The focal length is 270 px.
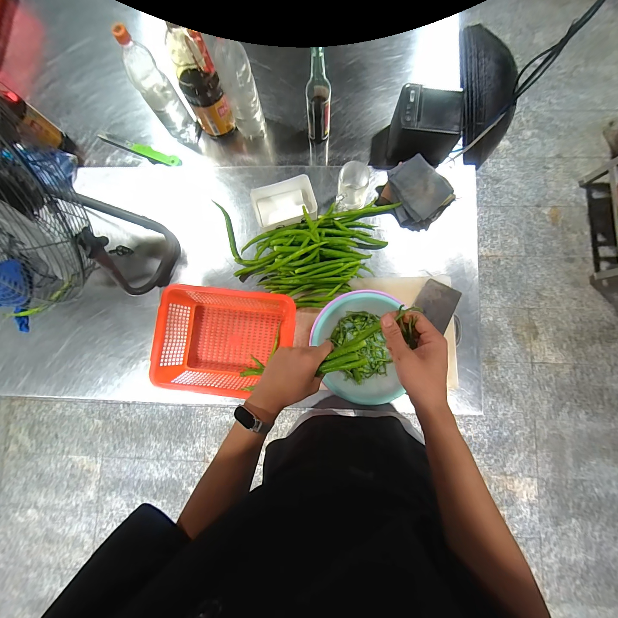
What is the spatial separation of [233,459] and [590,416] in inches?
76.68

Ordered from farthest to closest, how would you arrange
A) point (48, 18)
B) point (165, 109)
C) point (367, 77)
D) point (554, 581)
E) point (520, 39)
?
point (520, 39) > point (554, 581) > point (48, 18) > point (367, 77) > point (165, 109)

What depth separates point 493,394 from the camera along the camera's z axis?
1.468 m

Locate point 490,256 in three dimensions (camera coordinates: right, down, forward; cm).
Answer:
(107.2, -30.9, 158.4)

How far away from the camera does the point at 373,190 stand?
0.785m

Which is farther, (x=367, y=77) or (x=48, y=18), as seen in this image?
(x=48, y=18)

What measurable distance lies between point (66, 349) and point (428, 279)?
1.069 m

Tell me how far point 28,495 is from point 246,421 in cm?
204.7

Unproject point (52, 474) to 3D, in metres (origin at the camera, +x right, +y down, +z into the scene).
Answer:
(-1.466, 0.949, 1.506)

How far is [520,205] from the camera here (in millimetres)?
1590

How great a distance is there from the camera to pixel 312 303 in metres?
0.705

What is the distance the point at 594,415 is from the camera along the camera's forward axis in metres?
1.425

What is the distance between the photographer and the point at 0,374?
0.786 m

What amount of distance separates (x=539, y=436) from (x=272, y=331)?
1614 millimetres

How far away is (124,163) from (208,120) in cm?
33.1

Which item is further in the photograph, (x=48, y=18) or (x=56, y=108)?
(x=48, y=18)

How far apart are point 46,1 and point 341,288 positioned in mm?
1564

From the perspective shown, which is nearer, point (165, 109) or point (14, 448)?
point (165, 109)

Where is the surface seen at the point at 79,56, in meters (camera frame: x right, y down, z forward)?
(-0.833, -0.914, 0.971)

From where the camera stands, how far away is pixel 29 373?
781 millimetres

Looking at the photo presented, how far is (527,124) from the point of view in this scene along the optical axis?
1664mm

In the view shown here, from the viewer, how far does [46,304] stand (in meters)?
0.786

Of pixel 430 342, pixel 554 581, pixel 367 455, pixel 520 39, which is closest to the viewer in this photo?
pixel 430 342
